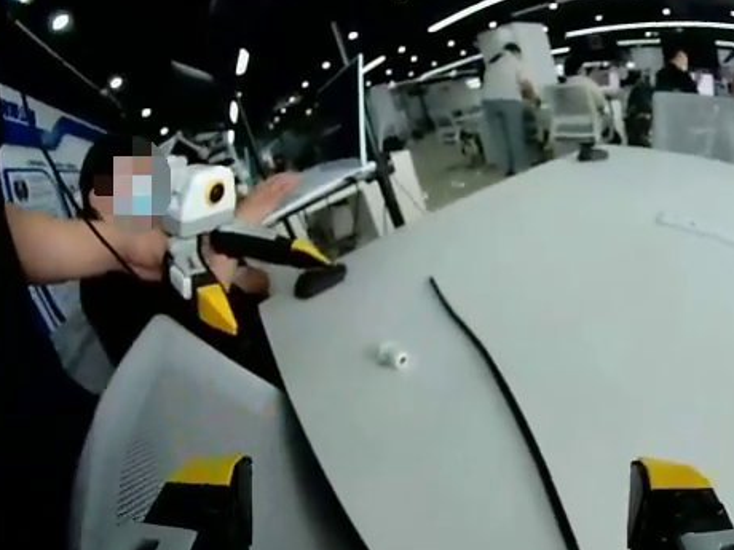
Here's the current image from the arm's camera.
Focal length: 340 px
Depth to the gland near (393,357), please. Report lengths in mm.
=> 345
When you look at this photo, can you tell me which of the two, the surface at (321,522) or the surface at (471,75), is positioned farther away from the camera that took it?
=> surface at (471,75)
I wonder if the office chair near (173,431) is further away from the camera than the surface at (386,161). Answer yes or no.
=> No
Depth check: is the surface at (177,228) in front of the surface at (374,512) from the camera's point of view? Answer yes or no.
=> No
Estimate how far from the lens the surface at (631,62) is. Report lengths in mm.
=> 2375
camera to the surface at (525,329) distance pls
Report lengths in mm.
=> 310
